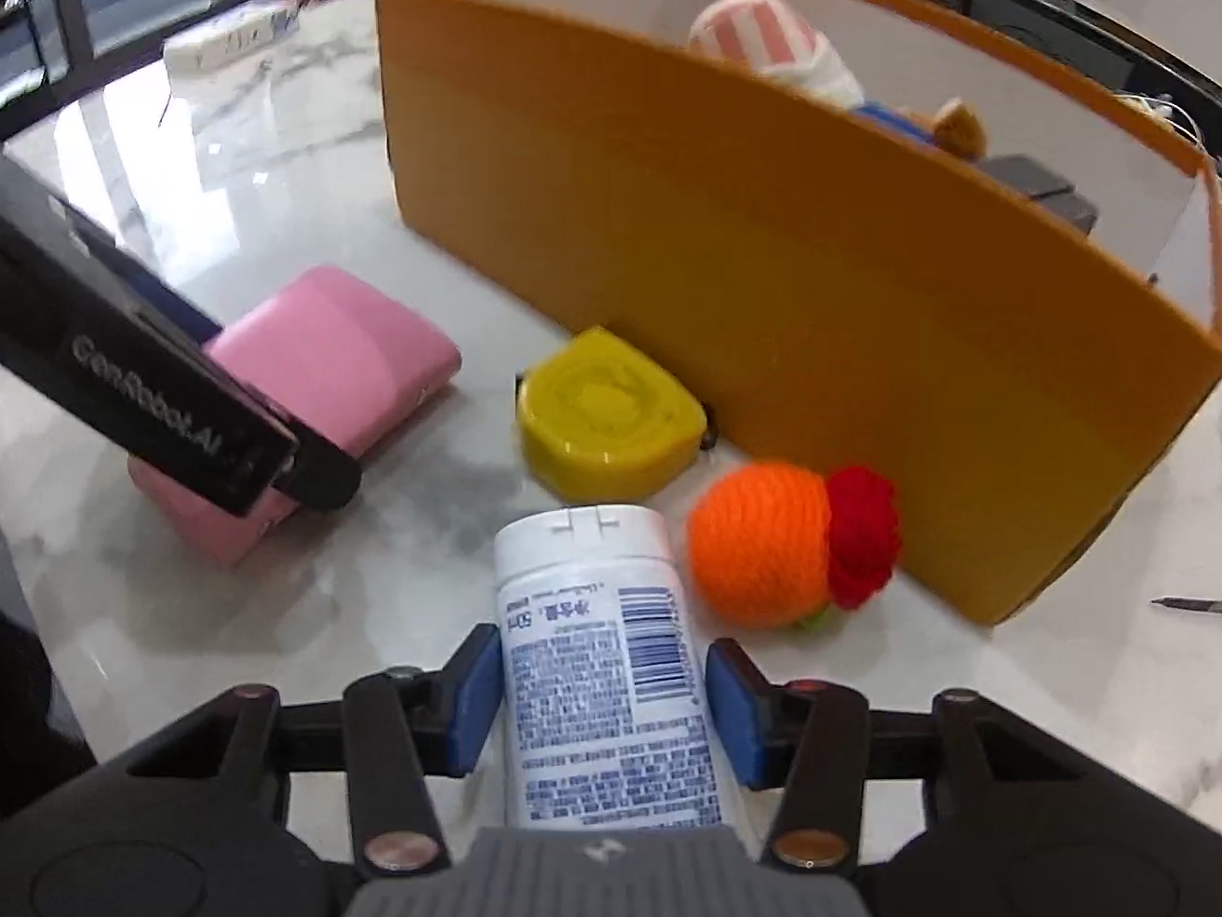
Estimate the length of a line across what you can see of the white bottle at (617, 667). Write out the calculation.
Actual size ≈ 3.6 cm
Opposite edges: (504, 673), (698, 663)
Size in the image = √((698 − 504)² + (673 − 663)²) = 194 px
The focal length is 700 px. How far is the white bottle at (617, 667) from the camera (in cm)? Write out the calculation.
Depth = focal length × actual size ÷ size in the image = 700 × 3.6 ÷ 194 = 13.0 cm
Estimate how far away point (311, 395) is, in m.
0.184
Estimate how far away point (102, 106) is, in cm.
43.0
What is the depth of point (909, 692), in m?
0.177
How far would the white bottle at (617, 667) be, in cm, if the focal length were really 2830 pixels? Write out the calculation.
Depth = focal length × actual size ÷ size in the image = 2830 × 3.6 ÷ 194 = 52.5 cm
